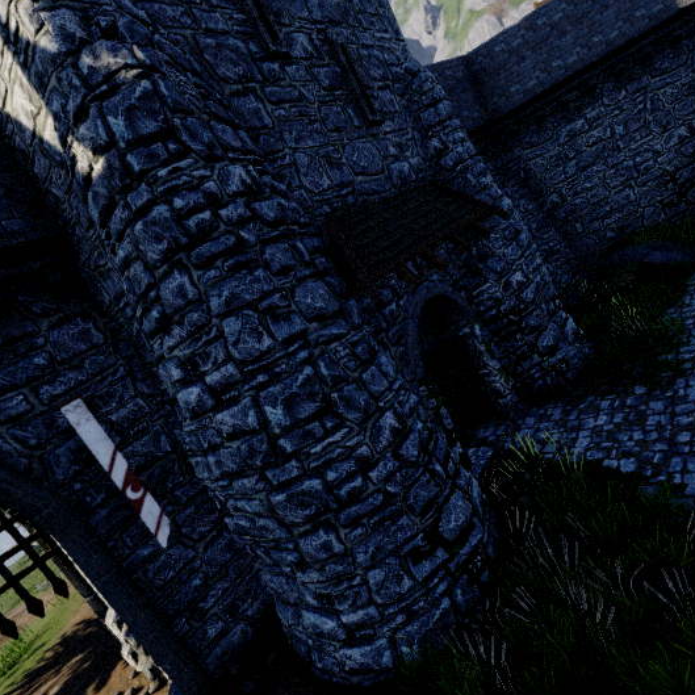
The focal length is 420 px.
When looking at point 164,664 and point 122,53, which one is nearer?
point 122,53

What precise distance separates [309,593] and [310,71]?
9.72 m

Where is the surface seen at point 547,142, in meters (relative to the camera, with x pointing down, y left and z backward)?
(-8.17, -8.05, -17.46)

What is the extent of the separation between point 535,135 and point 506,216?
29.4 ft

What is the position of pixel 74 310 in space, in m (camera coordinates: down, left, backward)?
(-0.62, 4.85, -7.62)

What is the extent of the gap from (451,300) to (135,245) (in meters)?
7.21

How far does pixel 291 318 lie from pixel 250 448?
74.8 inches

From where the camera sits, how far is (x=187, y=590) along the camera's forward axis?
778 centimetres

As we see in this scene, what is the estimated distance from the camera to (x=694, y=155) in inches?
661

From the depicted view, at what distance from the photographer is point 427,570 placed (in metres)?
6.13

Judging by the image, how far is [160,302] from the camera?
609cm

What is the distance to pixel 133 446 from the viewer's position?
25.7 feet

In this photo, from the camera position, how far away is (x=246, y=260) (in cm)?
583

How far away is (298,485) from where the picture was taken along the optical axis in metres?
5.79

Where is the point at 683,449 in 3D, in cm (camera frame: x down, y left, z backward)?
(186, -603, -732)

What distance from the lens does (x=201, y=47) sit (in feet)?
23.2

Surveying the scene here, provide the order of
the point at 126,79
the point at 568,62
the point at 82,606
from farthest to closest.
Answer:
the point at 568,62 → the point at 82,606 → the point at 126,79

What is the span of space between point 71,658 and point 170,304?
12.6 meters

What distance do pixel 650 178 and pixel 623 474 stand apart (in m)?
15.0

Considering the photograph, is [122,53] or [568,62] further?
[568,62]

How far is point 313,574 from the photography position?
243 inches

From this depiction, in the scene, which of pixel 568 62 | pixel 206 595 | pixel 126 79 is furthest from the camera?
pixel 568 62

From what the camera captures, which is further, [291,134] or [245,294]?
[291,134]
